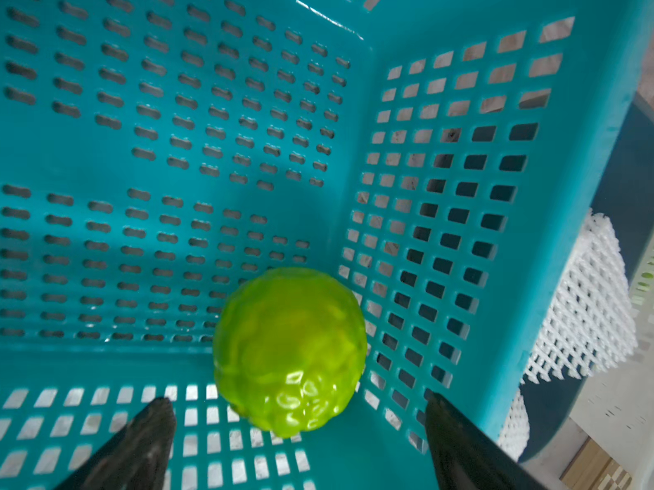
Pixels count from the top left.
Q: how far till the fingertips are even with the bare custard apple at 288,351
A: 18 millimetres
